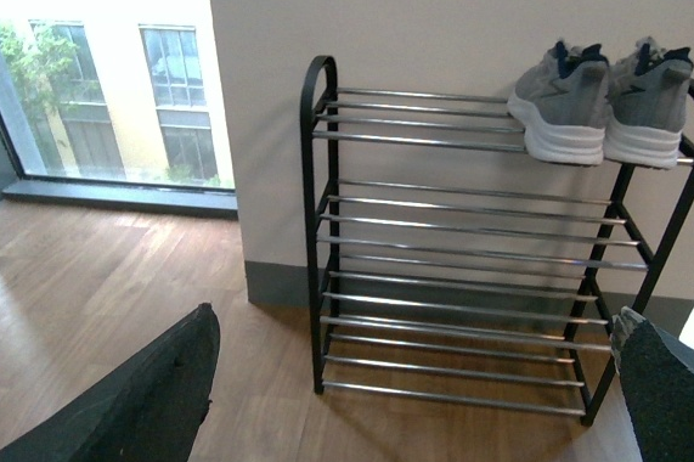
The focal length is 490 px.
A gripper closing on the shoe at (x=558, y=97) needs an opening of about 0.115 metres.
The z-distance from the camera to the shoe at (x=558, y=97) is 0.529 metres.
